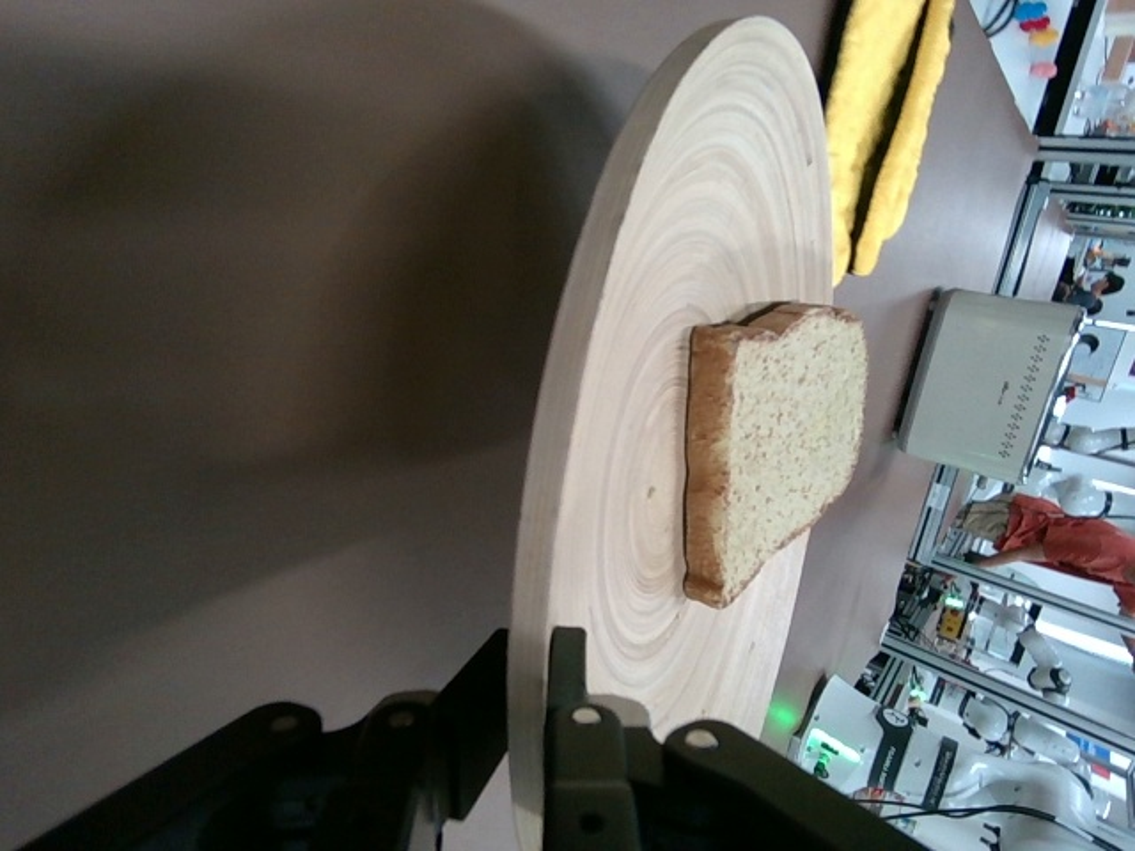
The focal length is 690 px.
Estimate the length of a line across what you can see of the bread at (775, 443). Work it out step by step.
Actual size ≈ 10.5 cm
Endpoints: (773, 553), (778, 305)
Size in the image = sqrt((778 - 773)^2 + (553 - 305)^2) = 248 px
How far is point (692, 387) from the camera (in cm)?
24.4
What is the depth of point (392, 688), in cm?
26.2
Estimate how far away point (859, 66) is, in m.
0.43
